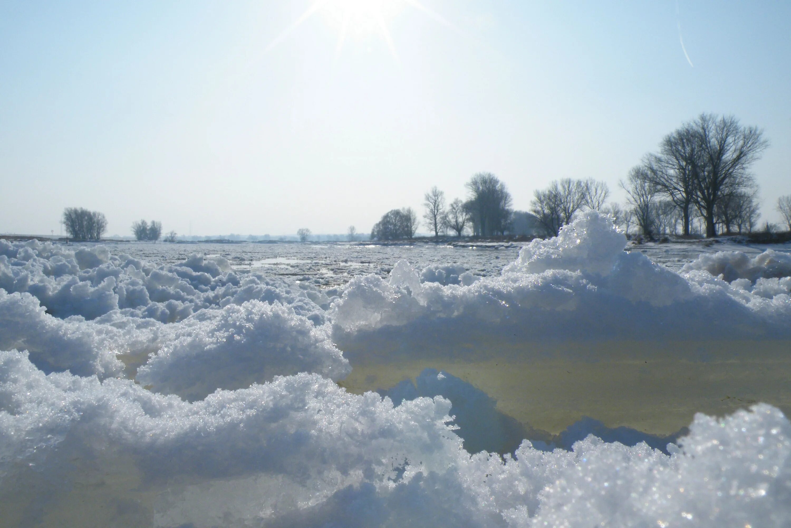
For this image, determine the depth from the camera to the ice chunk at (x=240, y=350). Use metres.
0.858 m
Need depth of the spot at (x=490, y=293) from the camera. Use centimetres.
93.6 cm
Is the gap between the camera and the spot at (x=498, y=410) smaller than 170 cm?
yes
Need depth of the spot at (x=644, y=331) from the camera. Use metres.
0.890 m
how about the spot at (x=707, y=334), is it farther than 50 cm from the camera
yes
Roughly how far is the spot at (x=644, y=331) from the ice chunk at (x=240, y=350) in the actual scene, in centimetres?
64.1 cm
